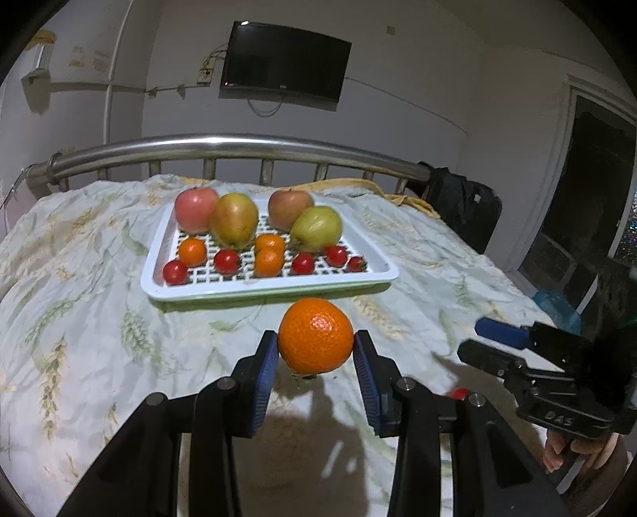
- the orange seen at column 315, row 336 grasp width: 36mm.
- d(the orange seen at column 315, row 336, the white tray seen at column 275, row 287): 140mm.
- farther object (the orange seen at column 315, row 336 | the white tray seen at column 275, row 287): The white tray.
